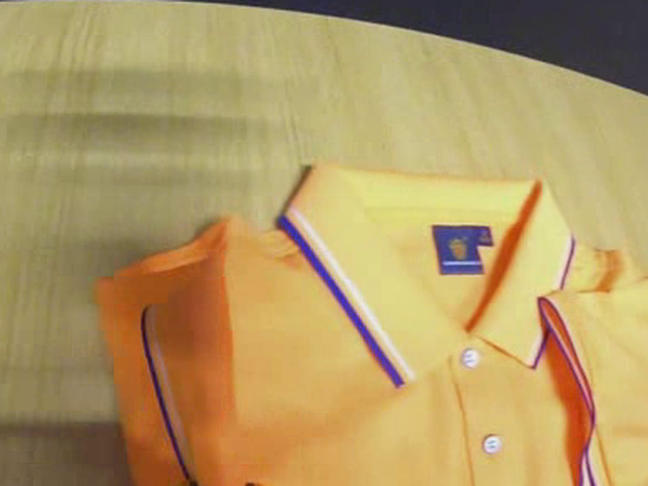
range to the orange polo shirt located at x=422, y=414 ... 22.6 centimetres
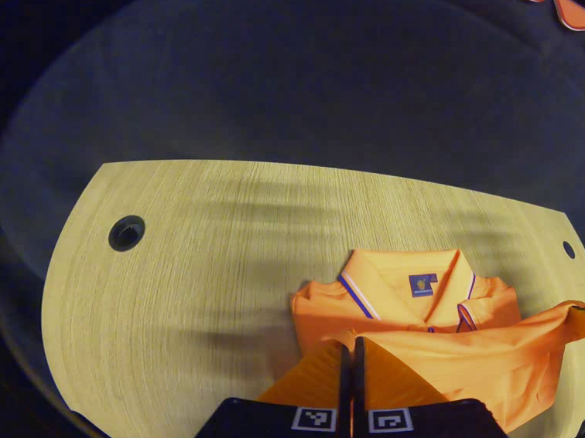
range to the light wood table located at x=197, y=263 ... 25.2 centimetres
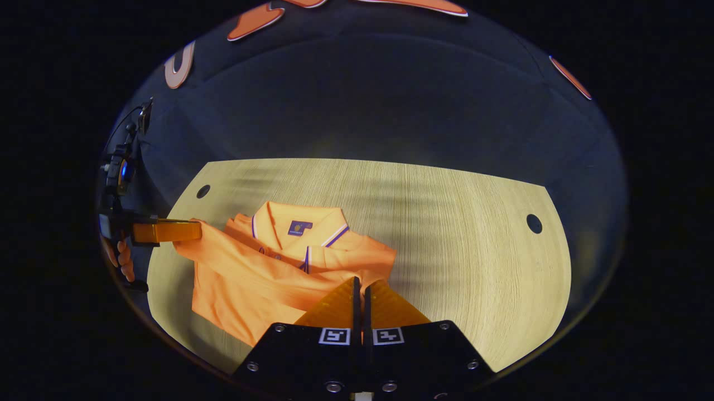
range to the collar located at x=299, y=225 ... 26.0 centimetres
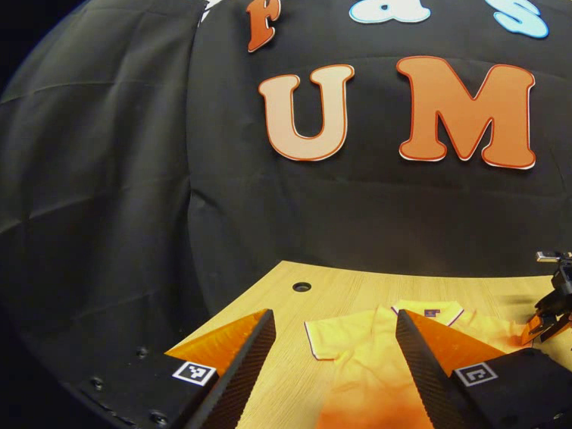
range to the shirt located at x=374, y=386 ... 30.1 centimetres
